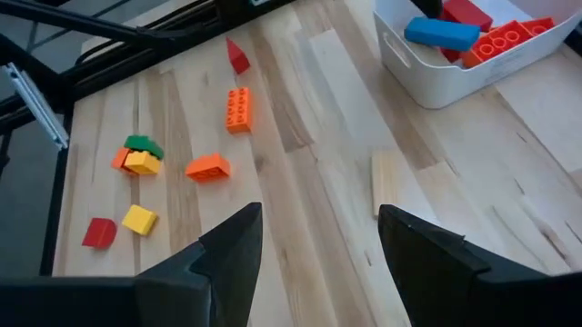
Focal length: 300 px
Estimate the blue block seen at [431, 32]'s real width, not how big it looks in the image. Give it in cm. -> Approx. 2.8 centimeters
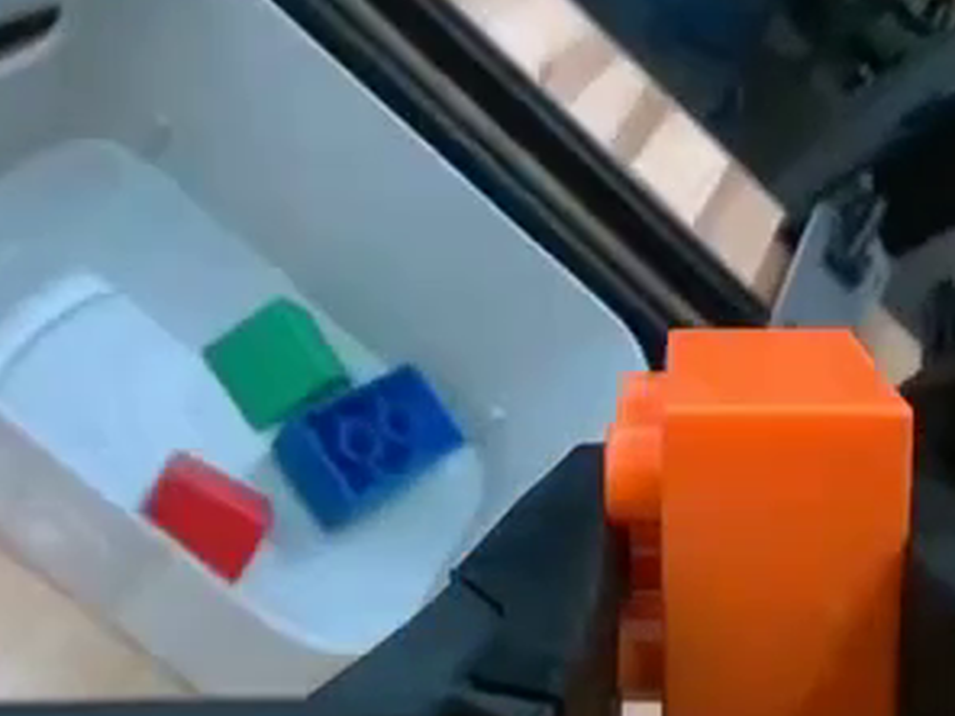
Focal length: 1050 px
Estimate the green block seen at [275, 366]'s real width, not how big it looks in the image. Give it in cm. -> Approx. 3.2 centimeters
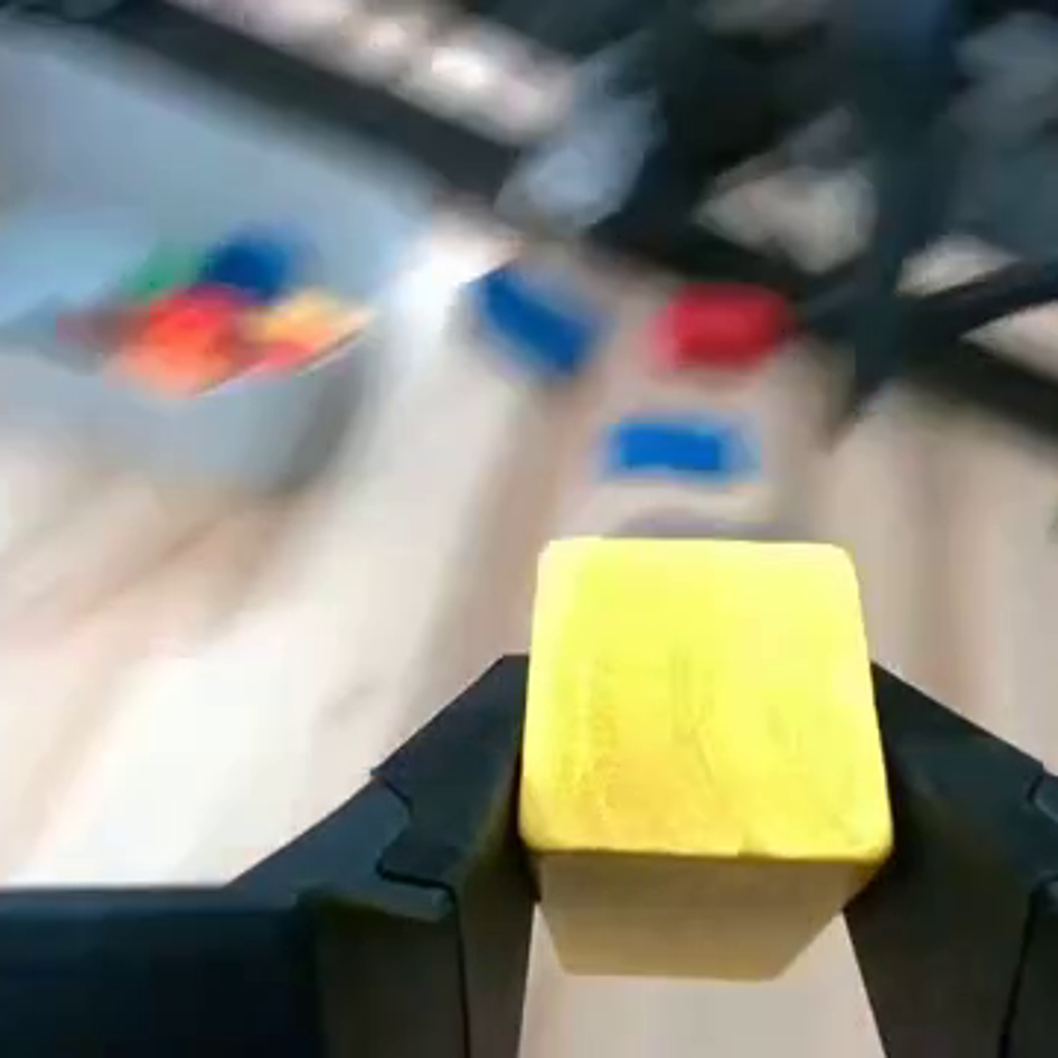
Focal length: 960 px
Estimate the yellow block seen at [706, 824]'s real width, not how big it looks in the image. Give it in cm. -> Approx. 3.0 centimeters
